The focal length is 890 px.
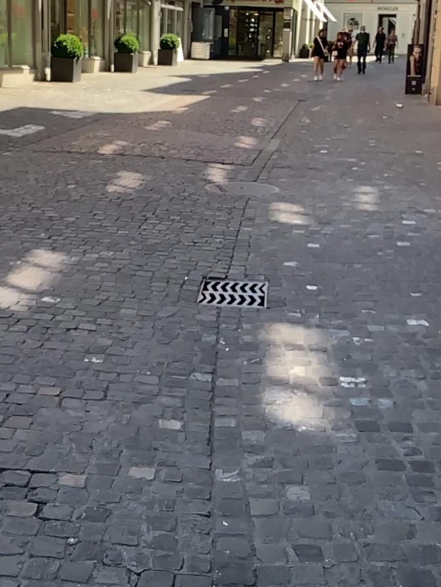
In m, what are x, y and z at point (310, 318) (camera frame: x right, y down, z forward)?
(0.46, 0.12, 4.58)

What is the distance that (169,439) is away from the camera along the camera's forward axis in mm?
3153

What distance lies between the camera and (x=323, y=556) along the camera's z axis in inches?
98.0

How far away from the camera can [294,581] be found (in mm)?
2381

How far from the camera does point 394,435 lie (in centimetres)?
324

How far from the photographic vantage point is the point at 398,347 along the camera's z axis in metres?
4.15

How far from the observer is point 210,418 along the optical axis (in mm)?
3348

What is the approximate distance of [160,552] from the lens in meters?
2.48

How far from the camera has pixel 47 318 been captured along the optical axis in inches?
172

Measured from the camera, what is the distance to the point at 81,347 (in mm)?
4026
